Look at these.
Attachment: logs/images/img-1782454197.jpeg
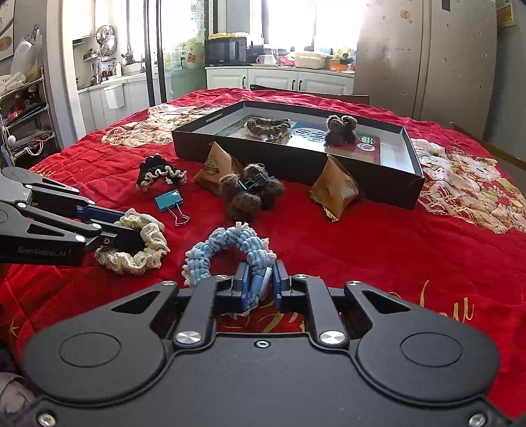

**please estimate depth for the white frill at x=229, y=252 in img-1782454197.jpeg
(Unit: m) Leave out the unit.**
0.166

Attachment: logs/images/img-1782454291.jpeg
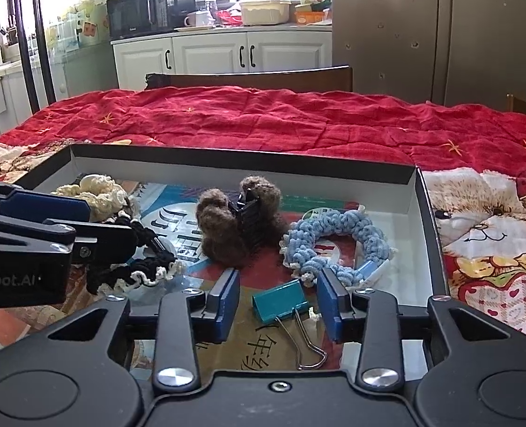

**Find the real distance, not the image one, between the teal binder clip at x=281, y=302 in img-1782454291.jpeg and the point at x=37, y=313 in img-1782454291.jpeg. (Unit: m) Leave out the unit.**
0.149

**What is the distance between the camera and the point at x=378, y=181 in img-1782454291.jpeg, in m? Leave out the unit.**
0.242

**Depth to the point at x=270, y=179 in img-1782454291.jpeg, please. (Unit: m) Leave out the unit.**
0.263

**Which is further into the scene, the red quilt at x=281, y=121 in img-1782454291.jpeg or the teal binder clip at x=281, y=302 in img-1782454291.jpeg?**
red quilt

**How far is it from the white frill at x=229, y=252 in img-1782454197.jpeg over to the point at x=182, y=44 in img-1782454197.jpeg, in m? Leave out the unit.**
2.376

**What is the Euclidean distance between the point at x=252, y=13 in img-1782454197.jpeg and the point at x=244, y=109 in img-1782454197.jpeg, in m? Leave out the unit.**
2.214

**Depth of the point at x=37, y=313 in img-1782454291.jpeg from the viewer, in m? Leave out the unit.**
0.176

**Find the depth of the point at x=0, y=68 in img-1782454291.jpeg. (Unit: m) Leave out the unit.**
2.025

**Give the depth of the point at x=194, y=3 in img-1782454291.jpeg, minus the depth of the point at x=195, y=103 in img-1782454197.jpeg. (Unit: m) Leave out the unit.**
1.177

